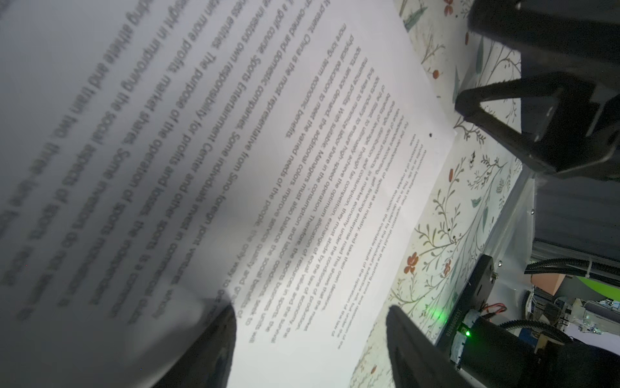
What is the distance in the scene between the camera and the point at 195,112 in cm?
7.6

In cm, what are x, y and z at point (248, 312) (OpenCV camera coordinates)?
(-2.9, 5.2, 10.2)

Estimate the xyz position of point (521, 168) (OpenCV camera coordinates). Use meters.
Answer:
(0.319, -0.036, 0.328)

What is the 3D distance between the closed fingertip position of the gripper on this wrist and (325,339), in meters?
0.056

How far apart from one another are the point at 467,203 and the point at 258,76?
24.0 cm

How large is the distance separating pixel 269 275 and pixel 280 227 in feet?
0.074

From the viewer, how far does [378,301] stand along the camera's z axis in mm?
165

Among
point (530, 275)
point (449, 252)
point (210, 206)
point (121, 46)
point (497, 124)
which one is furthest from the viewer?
point (530, 275)

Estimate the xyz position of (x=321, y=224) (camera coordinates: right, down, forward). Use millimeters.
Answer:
(6, 15, 118)

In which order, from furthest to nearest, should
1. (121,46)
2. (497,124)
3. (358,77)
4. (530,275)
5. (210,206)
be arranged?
(530,275) > (497,124) > (358,77) > (210,206) > (121,46)

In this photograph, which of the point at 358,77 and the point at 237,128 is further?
the point at 358,77

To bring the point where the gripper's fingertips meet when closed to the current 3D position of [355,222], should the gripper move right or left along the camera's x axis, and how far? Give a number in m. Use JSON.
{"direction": "right", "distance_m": 0.028}

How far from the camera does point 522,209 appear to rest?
0.360m

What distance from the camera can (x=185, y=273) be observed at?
83mm

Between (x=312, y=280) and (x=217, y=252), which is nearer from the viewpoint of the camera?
(x=217, y=252)

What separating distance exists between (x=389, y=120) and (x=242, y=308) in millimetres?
127

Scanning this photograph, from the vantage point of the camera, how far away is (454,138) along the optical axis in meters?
0.186

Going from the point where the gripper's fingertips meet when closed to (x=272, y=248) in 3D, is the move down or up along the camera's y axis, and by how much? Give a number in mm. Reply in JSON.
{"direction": "up", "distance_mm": 27}

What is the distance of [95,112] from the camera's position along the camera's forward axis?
62mm

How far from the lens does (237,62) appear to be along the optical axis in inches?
3.15

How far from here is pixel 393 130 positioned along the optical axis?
138 mm

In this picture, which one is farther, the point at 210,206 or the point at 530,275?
the point at 530,275

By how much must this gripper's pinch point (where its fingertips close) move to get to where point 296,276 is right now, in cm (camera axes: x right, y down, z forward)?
(-0.7, -1.0, 2.1)

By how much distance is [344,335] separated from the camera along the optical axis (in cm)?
14.8

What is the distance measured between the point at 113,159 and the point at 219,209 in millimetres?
35

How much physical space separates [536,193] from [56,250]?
0.614m

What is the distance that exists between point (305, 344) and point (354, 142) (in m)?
0.113
